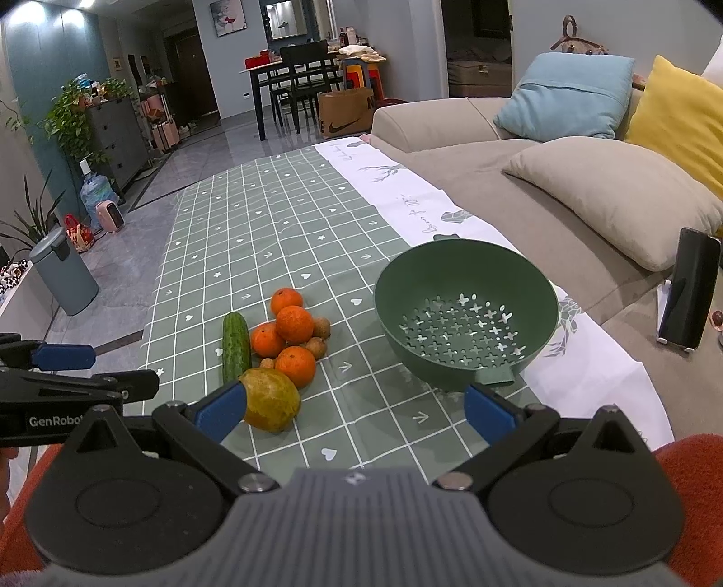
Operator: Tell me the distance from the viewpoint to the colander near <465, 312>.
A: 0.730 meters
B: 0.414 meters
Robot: B
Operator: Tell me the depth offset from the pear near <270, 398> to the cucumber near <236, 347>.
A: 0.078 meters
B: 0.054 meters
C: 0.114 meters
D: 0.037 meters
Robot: A
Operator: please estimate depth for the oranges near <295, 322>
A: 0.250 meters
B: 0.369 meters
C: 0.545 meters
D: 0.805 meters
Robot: B
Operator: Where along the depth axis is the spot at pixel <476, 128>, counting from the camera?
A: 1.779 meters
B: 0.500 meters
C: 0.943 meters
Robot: C
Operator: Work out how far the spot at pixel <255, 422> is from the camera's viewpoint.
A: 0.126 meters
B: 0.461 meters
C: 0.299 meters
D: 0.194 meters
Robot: C
